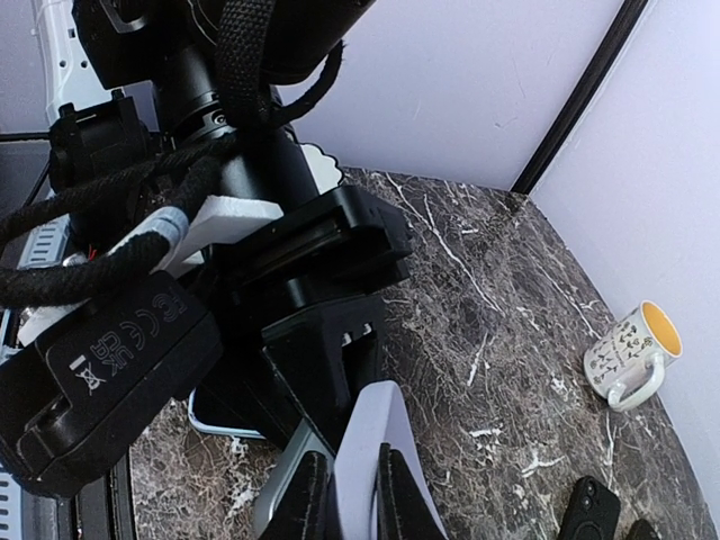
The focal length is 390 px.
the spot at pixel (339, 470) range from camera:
8.2 cm
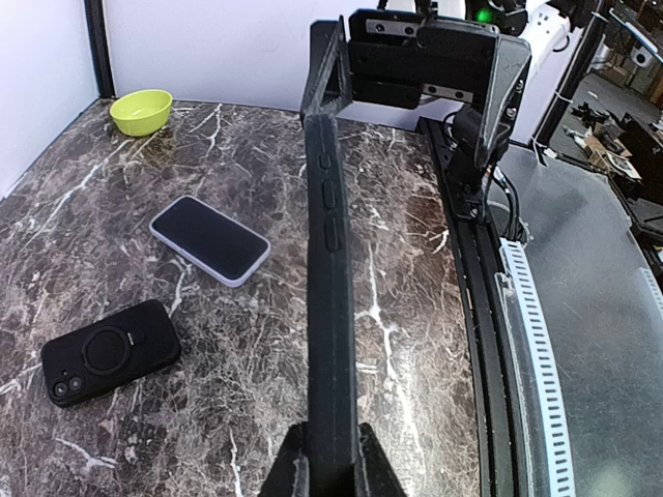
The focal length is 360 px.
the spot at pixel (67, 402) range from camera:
25.6 cm
